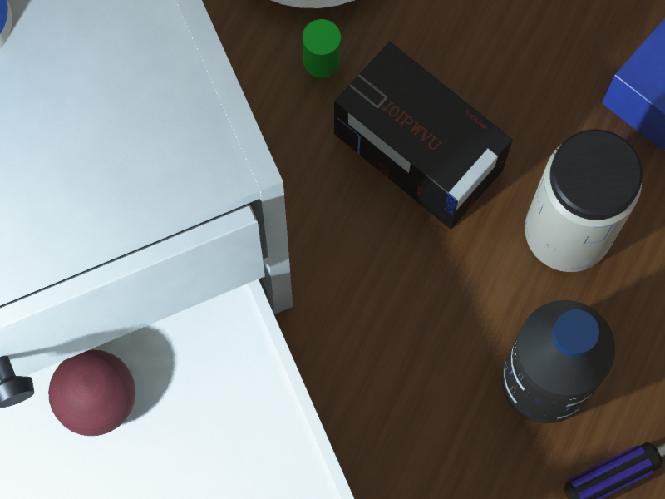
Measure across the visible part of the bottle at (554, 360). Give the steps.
Physical span ≈ 6.6 cm
Endpoints: (515, 341), (600, 383)
Apparent span = √((600 − 515)² + (383 − 341)²) = 95 px
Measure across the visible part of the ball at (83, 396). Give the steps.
Physical span ≈ 6.2 cm
Endpoints: (51, 410), (132, 377)
Apparent span = √((132 − 51)² + (410 − 377)²) = 87 px
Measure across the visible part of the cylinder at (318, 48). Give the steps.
Physical span ≈ 2.8 cm
Endpoints: (302, 48), (339, 48)
Apparent span = 339 − 302 = 37 px
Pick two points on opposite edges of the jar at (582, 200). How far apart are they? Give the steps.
Physical span ≈ 6.6 cm
Endpoints: (541, 180), (625, 222)
Apparent span = √((625 − 541)² + (222 − 180)²) = 94 px
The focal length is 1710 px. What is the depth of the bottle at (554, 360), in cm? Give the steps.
Distance = focal length × physical span ÷ apparent span = 1710 × 6.6 ÷ 95 = 118.8 cm
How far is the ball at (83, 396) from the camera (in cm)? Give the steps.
Distance = focal length × physical span ÷ apparent span = 1710 × 6.2 ÷ 87 = 121.9 cm
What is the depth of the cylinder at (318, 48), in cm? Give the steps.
Distance = focal length × physical span ÷ apparent span = 1710 × 2.8 ÷ 37 = 129.4 cm
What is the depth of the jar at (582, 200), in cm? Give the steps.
Distance = focal length × physical span ÷ apparent span = 1710 × 6.6 ÷ 94 = 120.1 cm
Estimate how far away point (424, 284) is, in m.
1.323
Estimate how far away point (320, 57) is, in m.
1.328
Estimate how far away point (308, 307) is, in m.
1.318
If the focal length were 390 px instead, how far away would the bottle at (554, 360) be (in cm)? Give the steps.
Distance = focal length × physical span ÷ apparent span = 390 × 6.6 ÷ 95 = 27.1 cm
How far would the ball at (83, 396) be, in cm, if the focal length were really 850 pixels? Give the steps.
Distance = focal length × physical span ÷ apparent span = 850 × 6.2 ÷ 87 = 60.6 cm
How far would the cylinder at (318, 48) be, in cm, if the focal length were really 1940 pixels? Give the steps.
Distance = focal length × physical span ÷ apparent span = 1940 × 2.8 ÷ 37 = 146.8 cm
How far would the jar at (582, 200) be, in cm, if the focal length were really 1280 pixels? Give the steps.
Distance = focal length × physical span ÷ apparent span = 1280 × 6.6 ÷ 94 = 89.9 cm
